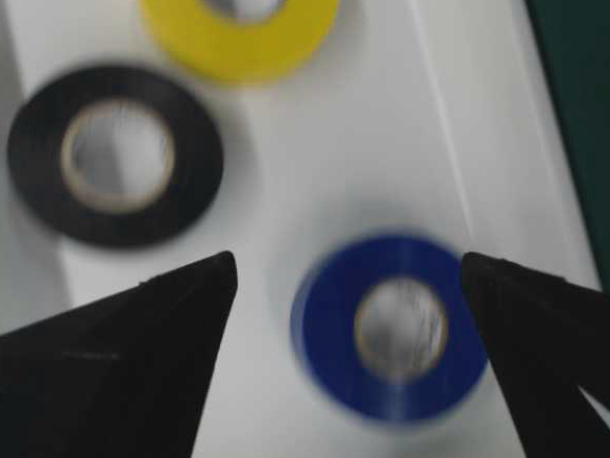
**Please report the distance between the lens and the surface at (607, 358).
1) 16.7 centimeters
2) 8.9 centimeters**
2) 8.9 centimeters

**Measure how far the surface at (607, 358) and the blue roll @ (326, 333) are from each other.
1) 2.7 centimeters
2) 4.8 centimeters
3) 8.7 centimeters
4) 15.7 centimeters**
4) 15.7 centimeters

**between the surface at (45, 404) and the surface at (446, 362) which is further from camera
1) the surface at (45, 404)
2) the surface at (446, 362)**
2) the surface at (446, 362)

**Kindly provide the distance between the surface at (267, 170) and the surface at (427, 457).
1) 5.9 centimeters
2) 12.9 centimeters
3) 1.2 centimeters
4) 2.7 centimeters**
2) 12.9 centimeters

